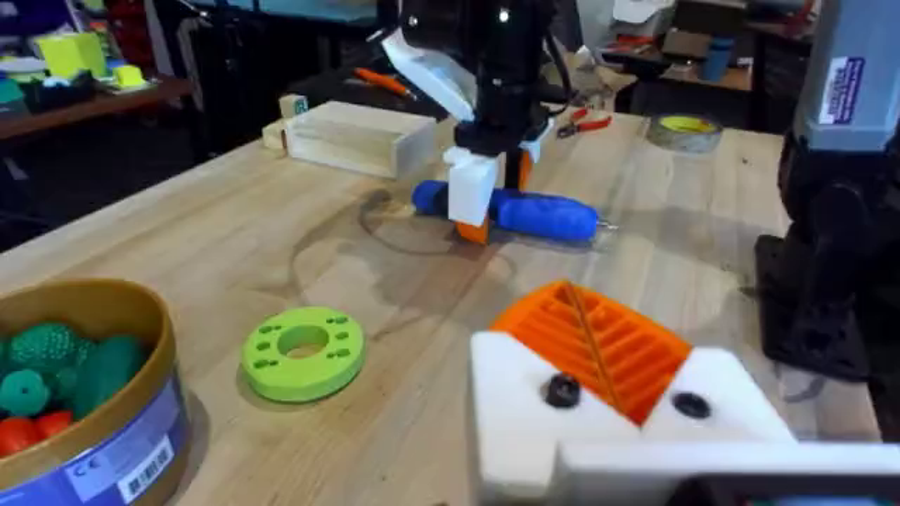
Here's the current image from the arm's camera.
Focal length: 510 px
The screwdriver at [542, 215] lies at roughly 52.8 cm from the camera.
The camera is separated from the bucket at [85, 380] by 28.0 cm.
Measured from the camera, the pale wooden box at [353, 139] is 69.8 cm away.
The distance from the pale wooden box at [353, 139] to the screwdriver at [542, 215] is 30.6 cm.
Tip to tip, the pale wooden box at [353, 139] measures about 21.4 cm.
